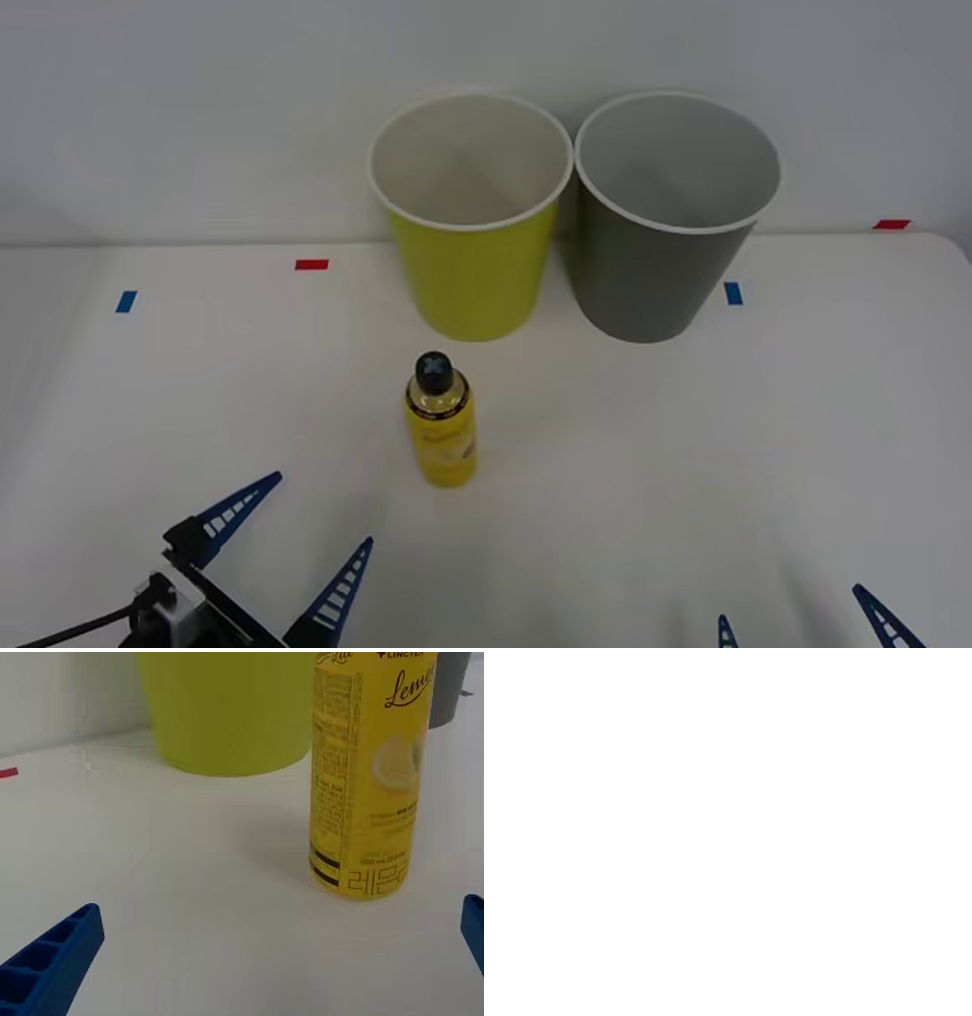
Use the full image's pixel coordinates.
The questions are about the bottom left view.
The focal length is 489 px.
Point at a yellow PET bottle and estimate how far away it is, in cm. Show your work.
Position in the image: (371, 748)
Edges: (313, 704), (429, 712)
Span in pixels = sqrt((429 - 313)**2 + (712 - 704)**2) = 116 px
Actual span ~ 6.0 cm
Depth = focal length * actual span / span in pixels = 489 * 6.0 / 116 = 25.3 cm
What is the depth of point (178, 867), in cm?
32.2
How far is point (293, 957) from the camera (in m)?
0.255
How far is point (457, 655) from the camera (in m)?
0.510
